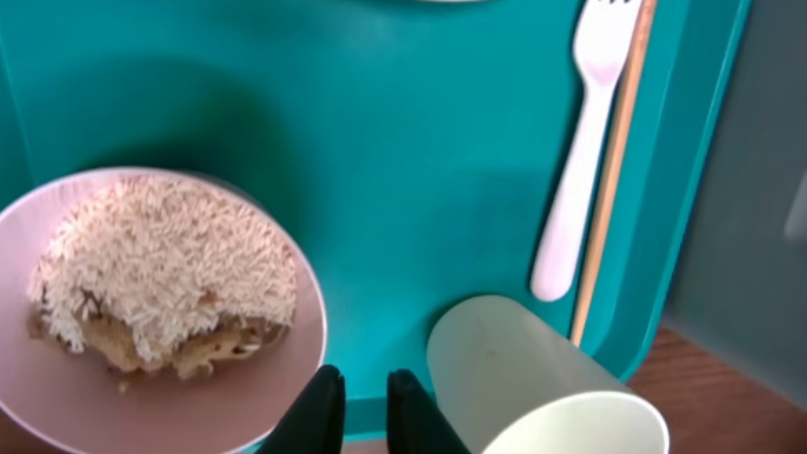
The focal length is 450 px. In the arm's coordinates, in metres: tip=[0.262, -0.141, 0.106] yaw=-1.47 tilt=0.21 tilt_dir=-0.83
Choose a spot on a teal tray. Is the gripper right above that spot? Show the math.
Teal tray: at (375, 105)
Where the gripper would land: (323, 223)
Gap right in the picture ~ 0.022 m
Gap up in the picture ~ 0.051 m
Picture right, in the arm's axes = (cos(yaw), sin(yaw)) = (cos(-1.47), sin(-1.47)) = (0.101, -0.995)
Picture up, in the arm's axes = (-sin(yaw), cos(yaw)) = (0.995, 0.101)
Move = gap right * picture right + gap up * picture up = 0.022 * (0.101, -0.995) + 0.051 * (0.995, 0.101) = (0.053, -0.017) m
Target = tip + move = (0.262, -0.141) + (0.053, -0.017) = (0.315, -0.158) m
Length of the move = sqrt(0.053**2 + (-0.017)**2) = 0.056 m
Lined up (within 0.02 m)? 0.056 >= 0.02, so no
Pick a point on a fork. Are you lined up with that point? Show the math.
Fork: at (606, 25)
Where the gripper would land: (323, 223)
Gap right in the picture ~ 0.116 m
Gap up in the picture ~ 0.084 m
Picture right, in the arm's axes = (cos(yaw), sin(yaw)) = (cos(-1.47), sin(-1.47)) = (0.101, -0.995)
Picture up, in the arm's axes = (-sin(yaw), cos(yaw)) = (0.995, 0.101)
Move = gap right * picture right + gap up * picture up = 0.116 * (0.101, -0.995) + 0.084 * (0.995, 0.101) = (0.095, -0.107) m
Target = tip + move = (0.262, -0.141) + (0.095, -0.107) = (0.357, -0.248) m
Length of the move = sqrt(0.095**2 + (-0.107)**2) = 0.143 m
Lined up (within 0.02 m)? 0.143 >= 0.02, so no
